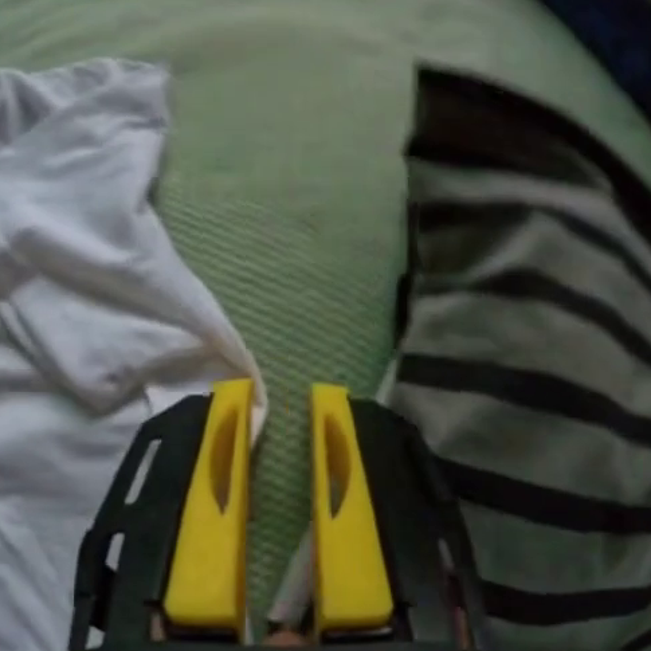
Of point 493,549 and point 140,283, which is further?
point 140,283

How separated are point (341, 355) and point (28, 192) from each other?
10.26 inches

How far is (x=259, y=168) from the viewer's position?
0.885ft

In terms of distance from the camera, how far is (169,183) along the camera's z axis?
0.249 m

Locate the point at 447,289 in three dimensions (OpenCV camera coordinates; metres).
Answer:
(0.055, -0.017, 0.168)

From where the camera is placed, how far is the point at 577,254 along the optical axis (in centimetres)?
14.6

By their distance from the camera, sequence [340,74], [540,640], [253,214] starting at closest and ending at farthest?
[540,640] → [253,214] → [340,74]

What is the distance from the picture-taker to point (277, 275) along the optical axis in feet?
0.772

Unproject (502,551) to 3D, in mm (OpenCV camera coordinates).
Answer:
(68, 79, 114)

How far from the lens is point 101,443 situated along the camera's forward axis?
0.581ft

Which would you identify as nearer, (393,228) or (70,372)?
(70,372)

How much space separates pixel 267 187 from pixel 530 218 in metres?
0.177

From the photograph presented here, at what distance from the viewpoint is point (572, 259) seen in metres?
0.144

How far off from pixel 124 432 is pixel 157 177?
0.181 meters

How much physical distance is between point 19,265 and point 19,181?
0.260 ft

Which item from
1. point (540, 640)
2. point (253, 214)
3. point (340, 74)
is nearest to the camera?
point (540, 640)

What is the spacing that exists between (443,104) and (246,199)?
143 mm

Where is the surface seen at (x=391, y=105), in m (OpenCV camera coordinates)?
(0.067, -0.217, 0.342)

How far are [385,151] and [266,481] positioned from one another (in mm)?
274

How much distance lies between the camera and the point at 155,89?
27.9 cm

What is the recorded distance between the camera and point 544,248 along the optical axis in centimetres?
14.6

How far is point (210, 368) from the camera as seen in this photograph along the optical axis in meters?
0.198

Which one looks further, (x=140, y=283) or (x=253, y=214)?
(x=253, y=214)
